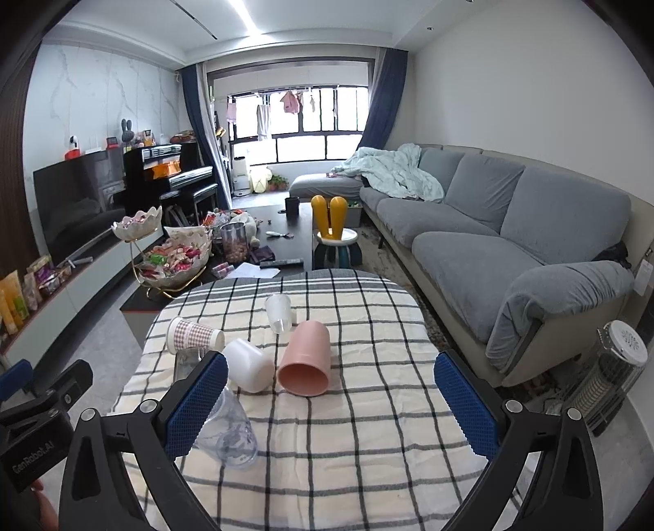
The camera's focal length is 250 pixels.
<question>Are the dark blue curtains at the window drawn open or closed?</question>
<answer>They are drawn open to the sides of the window.</answer>
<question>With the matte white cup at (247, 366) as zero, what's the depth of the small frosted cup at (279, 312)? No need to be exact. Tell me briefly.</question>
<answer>Depth difference is 13 cm.</answer>
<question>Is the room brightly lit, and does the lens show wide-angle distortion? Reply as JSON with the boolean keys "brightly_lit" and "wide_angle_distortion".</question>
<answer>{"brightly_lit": true, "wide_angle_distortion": true}</answer>
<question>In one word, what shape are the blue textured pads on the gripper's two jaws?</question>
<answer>Rectangular</answer>
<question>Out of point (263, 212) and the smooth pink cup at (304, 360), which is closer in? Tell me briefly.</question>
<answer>The smooth pink cup at (304, 360) is nearer.</answer>
